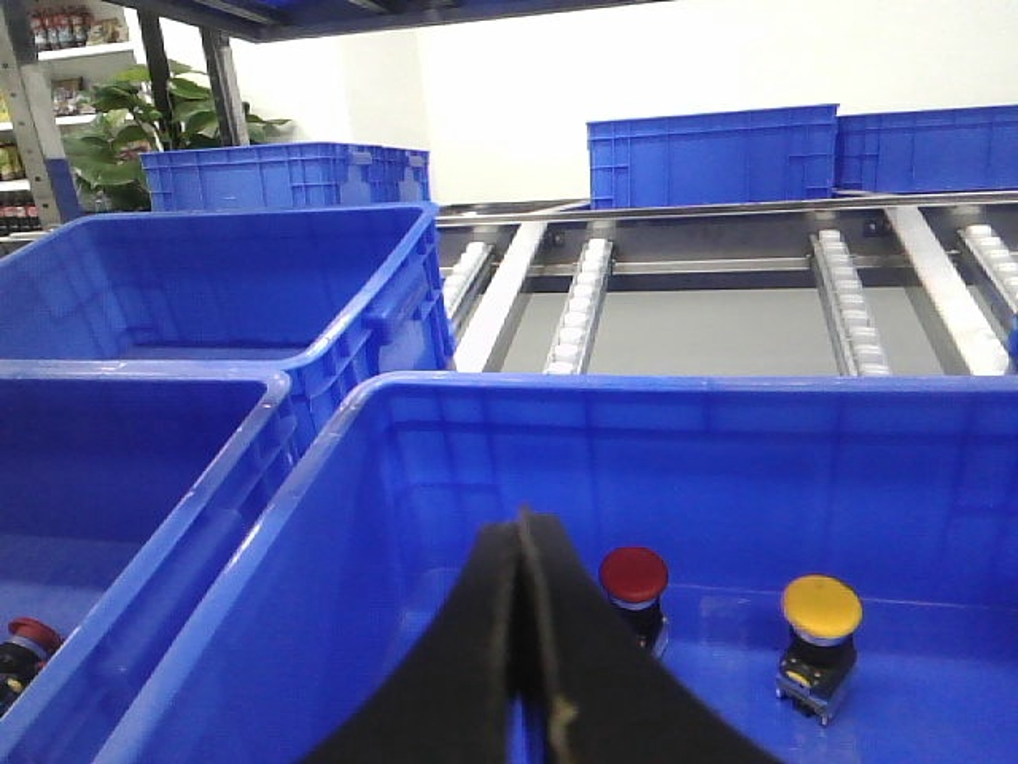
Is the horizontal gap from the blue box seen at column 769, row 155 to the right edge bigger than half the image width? no
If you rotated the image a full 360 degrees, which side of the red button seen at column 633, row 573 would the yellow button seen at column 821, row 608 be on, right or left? right
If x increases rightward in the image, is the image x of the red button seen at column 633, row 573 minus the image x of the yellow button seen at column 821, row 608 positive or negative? negative
